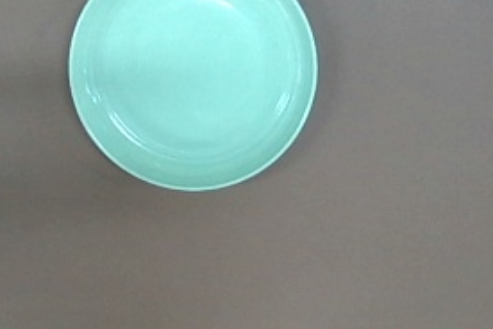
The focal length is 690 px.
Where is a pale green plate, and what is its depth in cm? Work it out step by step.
Pixel: (192, 45)
Edges: (70, 67), (317, 67)
Apparent size = 317 - 70 = 247 px
True size: about 19.7 cm
Distance from the camera = focal length * true size / apparent size = 690 * 19.7 / 247 = 55.0 cm
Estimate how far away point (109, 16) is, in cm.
56.3
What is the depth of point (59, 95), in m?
0.58
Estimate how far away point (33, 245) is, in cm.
60.8
